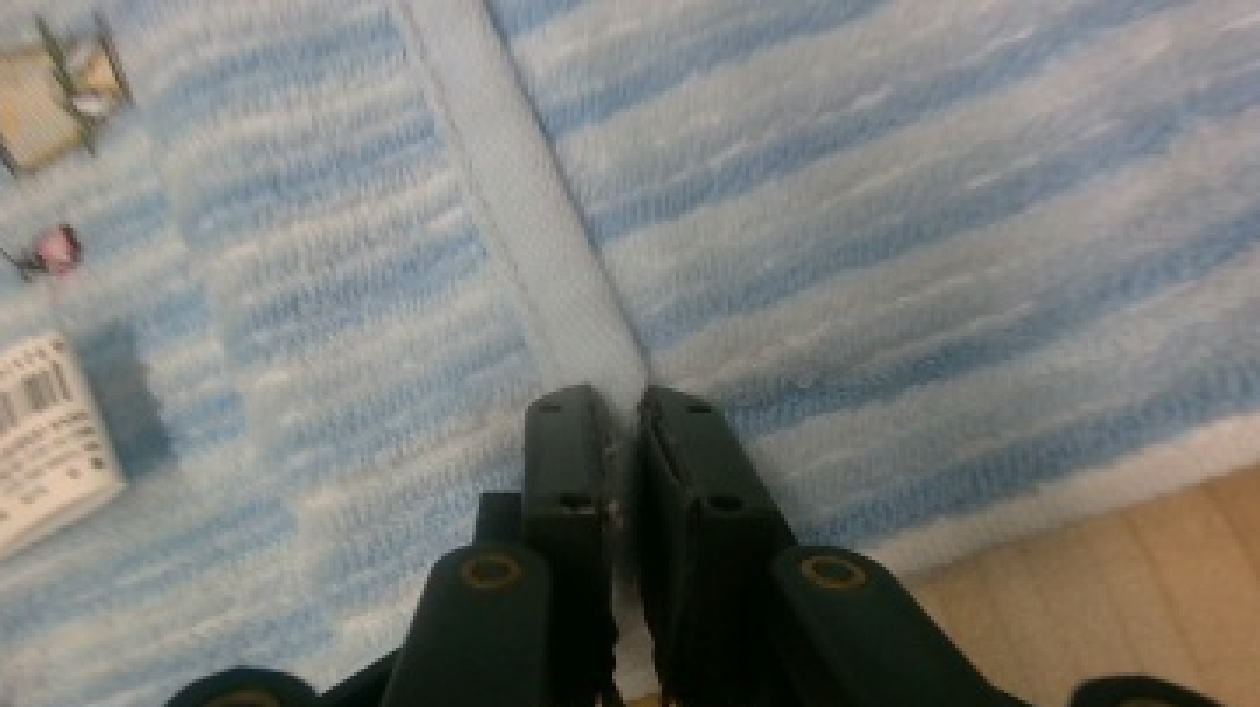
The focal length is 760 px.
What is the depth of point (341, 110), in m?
0.114
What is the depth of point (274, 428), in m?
0.110
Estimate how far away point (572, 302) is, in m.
0.104
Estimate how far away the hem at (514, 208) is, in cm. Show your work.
True size ≈ 1.3 cm
Opposite edges: (481, 223), (565, 187)
Apparent size = sqrt((565 - 481)^2 + (223 - 187)^2) = 91 px
Distance = focal length * true size / apparent size = 760 * 1.3 / 91 = 10.9 cm
